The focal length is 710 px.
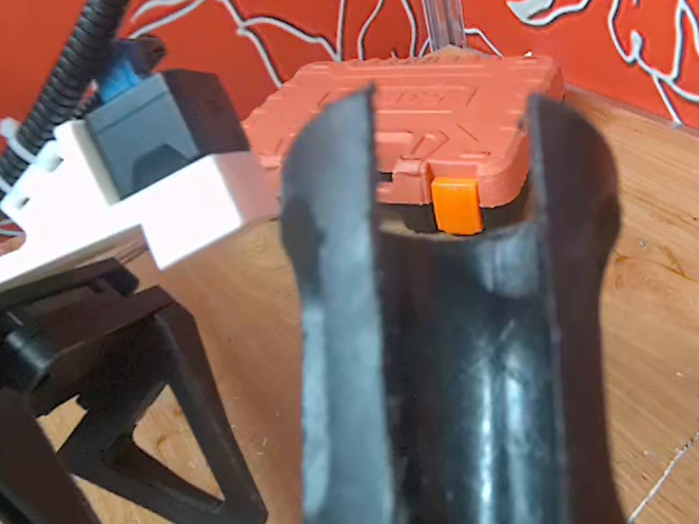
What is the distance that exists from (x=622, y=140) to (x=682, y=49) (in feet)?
0.305

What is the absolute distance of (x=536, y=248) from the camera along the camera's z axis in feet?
0.232

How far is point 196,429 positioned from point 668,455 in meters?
0.234

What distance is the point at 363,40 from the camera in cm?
84.5

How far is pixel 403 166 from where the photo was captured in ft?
1.680

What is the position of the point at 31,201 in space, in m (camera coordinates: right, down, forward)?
(-0.091, -0.018, 0.224)

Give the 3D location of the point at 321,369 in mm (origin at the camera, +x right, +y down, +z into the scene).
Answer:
(-2, 10, 72)

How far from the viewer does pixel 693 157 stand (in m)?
0.527

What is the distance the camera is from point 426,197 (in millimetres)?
512

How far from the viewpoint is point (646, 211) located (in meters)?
0.492

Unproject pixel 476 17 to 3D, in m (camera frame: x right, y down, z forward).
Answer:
(0.156, -0.277, 0.825)

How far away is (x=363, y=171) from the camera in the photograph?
0.241 feet

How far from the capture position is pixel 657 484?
329 millimetres

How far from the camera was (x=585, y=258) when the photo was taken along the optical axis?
0.236 feet
